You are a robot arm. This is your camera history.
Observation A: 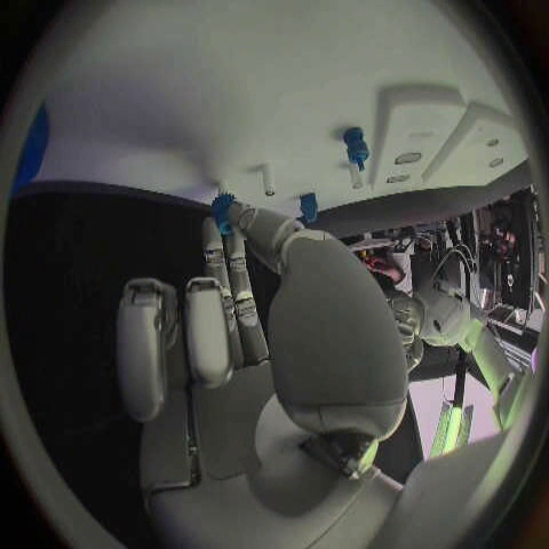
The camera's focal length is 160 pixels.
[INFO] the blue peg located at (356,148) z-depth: 7.6 centimeters
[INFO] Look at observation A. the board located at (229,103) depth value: 5.4 centimeters
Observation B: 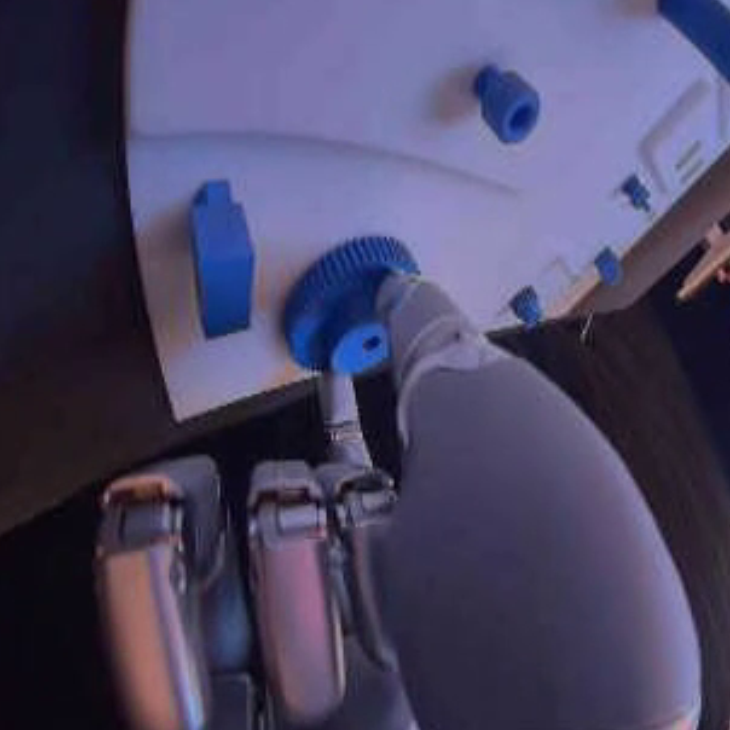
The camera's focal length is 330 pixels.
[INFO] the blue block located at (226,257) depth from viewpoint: 6.5 centimeters
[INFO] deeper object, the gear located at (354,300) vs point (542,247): point (542,247)
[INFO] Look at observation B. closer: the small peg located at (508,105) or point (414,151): the small peg located at (508,105)
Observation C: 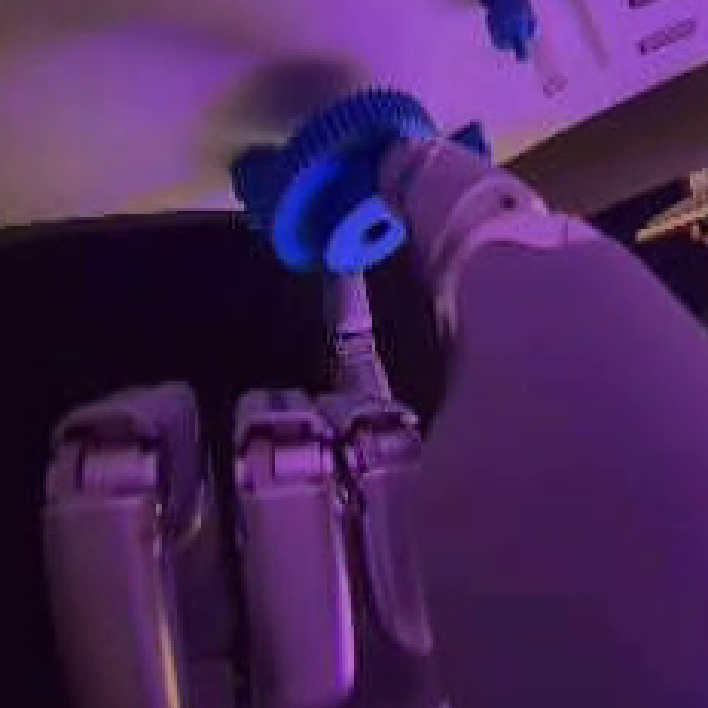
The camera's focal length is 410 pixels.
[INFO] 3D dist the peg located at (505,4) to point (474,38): 2.8 centimeters
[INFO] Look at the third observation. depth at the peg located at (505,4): 9.1 centimeters
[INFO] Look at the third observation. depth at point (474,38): 11.9 centimeters
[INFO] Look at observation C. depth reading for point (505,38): 9.6 centimeters
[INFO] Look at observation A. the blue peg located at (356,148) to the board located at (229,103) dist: 7.6 centimeters
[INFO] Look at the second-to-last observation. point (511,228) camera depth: 15.5 centimeters
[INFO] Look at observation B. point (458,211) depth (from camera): 12.8 centimeters
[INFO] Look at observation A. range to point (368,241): 133.4 centimeters
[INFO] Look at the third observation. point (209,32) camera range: 9.0 centimeters
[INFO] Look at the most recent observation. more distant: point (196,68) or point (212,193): point (212,193)
